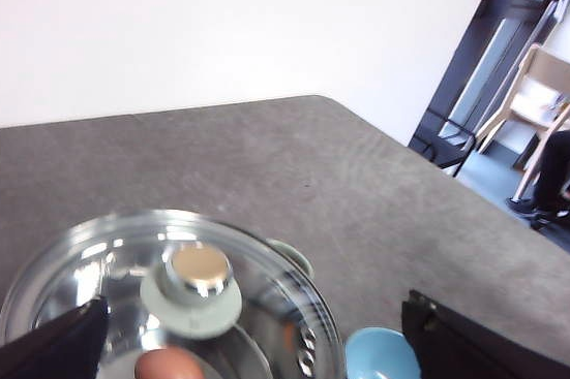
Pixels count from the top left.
Q: Find the distance between the brown egg and the camera.
A: 36.3 cm
Q: How much left-right adjustment before the fingers are lined up with the lid?
A: 4.6 cm left
Q: Could you tell me the side and height adjustment to line the gripper up with the brown egg?
A: 6.7 cm left; 17.5 cm down
Q: How much distance separates the camera from the lid?
A: 30.1 cm
